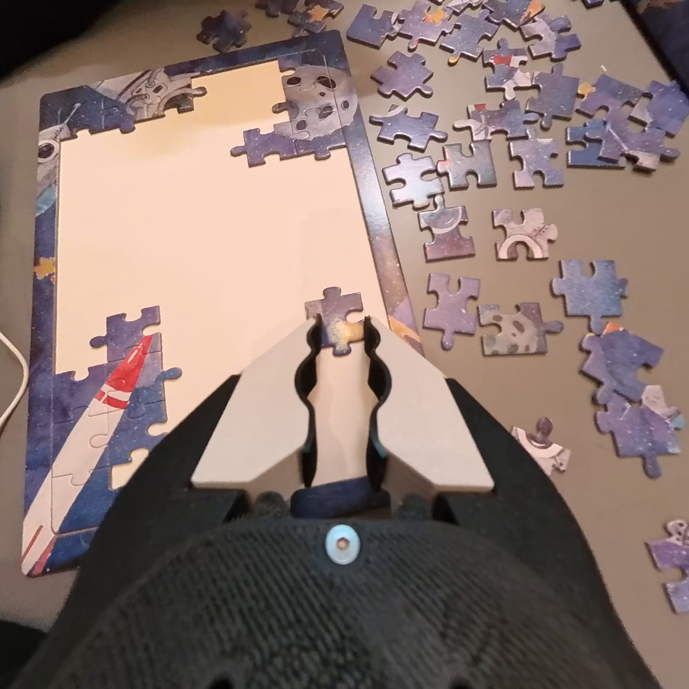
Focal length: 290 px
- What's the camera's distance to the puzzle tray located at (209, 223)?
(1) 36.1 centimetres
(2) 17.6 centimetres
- (2) 17.6 centimetres
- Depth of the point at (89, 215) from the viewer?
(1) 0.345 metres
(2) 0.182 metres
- (2) 0.182 metres
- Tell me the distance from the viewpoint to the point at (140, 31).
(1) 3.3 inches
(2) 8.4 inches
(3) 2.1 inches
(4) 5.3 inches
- (2) 8.4 inches
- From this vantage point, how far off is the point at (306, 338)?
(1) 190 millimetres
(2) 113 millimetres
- (2) 113 millimetres
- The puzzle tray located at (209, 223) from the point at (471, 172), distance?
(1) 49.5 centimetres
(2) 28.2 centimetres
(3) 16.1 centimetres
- (3) 16.1 centimetres
